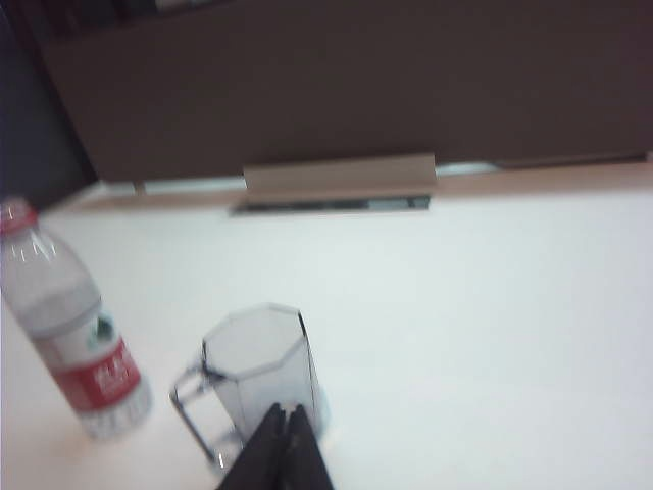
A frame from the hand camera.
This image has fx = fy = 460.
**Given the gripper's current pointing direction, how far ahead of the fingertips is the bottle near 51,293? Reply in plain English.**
The approach-axis offset between the TCP and the bottle near 51,293 is 0.218m.

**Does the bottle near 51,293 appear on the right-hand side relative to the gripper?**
No.

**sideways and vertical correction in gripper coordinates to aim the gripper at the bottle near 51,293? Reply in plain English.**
To center the bottle near 51,293 on the tool axis, the gripper moves 0.211m to the left and 0.138m down.

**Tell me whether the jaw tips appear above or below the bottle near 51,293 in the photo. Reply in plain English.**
In the photo, the jaw tips are below the bottle near 51,293.

